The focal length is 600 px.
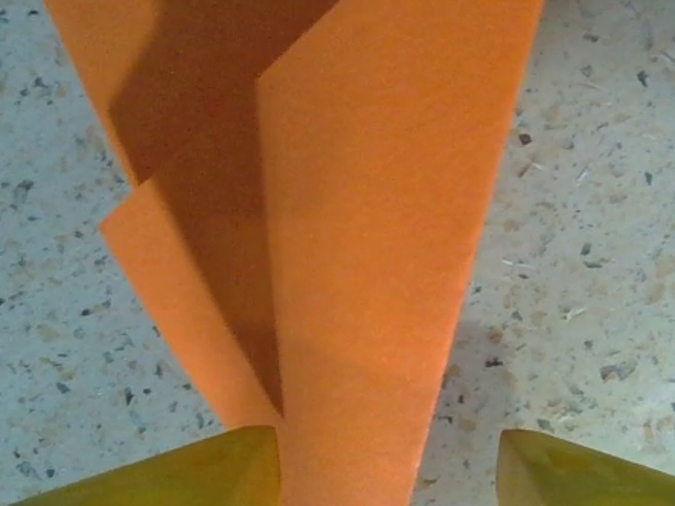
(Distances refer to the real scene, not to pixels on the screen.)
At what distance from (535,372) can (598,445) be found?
0.056ft

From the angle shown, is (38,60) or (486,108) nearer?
(486,108)

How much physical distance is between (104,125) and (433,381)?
82mm

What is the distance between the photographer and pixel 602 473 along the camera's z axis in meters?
0.07

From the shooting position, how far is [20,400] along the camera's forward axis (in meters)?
0.13

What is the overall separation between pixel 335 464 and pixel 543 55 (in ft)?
0.28

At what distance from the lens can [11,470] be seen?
0.441 ft

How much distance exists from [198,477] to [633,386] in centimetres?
7.5

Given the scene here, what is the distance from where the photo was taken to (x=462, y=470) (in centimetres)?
11.0

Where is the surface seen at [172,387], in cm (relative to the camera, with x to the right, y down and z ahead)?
(-3.3, 2.7, 12.3)

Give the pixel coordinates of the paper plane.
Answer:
[348,183]

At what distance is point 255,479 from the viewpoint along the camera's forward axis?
0.08m

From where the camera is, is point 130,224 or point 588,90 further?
point 130,224

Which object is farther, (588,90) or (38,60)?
(38,60)

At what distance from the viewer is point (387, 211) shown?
0.351ft

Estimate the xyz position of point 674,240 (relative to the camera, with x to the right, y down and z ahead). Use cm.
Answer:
(5.8, -0.2, 9.8)

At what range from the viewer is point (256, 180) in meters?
0.11

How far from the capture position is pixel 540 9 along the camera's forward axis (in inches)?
3.86
